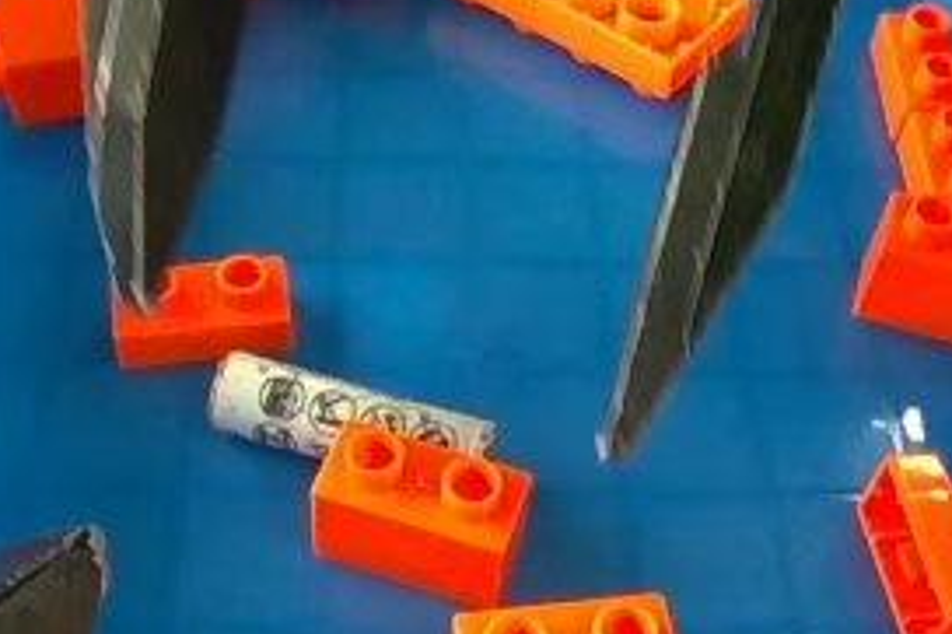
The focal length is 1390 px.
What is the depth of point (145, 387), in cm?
23.4
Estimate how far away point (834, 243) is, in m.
0.258
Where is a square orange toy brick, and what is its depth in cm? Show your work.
Location: (414, 513)
Edge pixels: (317, 483), (515, 543)
Apparent span = sqrt((515 - 317)^2 + (543 - 483)^2) = 207 px
Physical span ≈ 3.0 cm
Depth = focal length * physical span / apparent span = 1390 * 3.0 / 207 = 20.1 cm
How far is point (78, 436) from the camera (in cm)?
22.8
